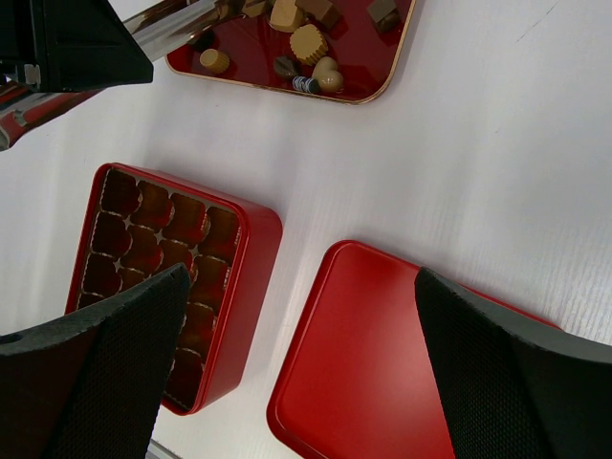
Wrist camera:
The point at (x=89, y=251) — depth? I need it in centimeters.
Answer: 36.8
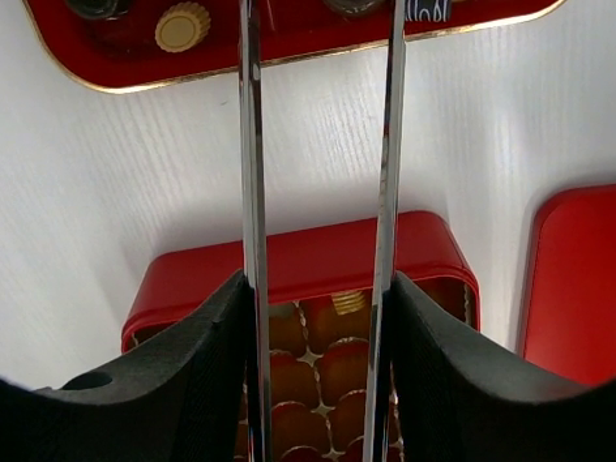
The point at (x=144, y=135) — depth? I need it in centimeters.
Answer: 26.3
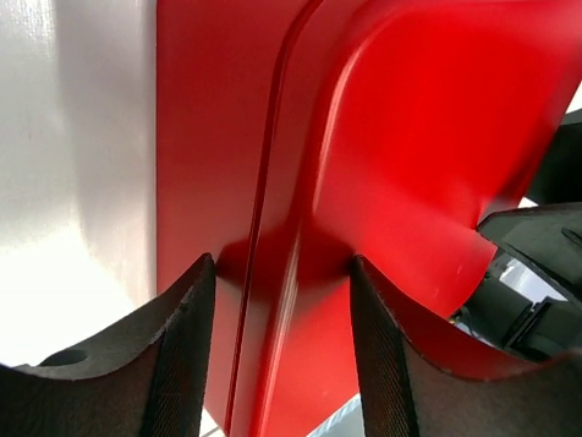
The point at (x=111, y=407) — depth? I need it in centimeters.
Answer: 6.1
